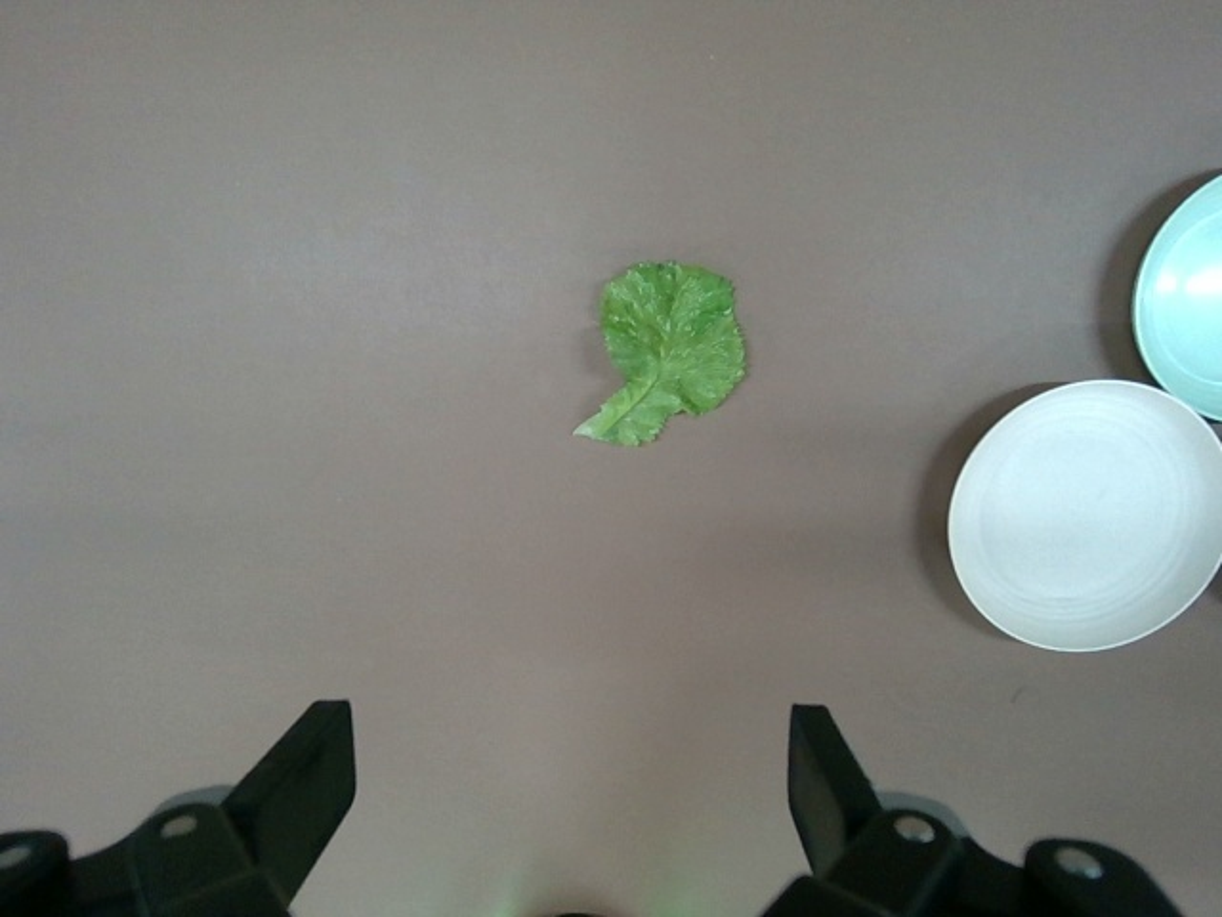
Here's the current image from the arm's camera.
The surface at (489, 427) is 0.00 m above the table.
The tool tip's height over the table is 0.47 m.
